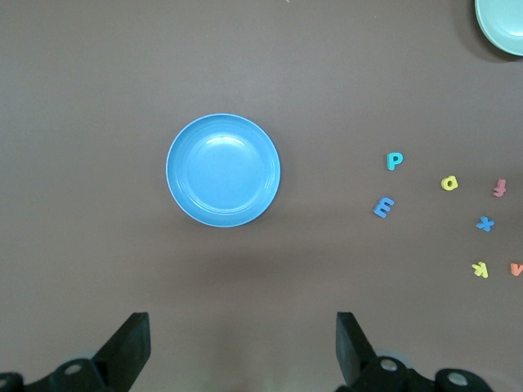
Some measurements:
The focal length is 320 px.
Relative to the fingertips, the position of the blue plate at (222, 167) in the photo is higher.
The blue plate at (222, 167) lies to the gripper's left.
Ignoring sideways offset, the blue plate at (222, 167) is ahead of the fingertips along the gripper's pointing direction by 412mm.
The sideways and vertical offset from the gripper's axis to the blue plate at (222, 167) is 64mm to the left and 83mm up.
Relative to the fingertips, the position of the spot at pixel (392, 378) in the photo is lower.
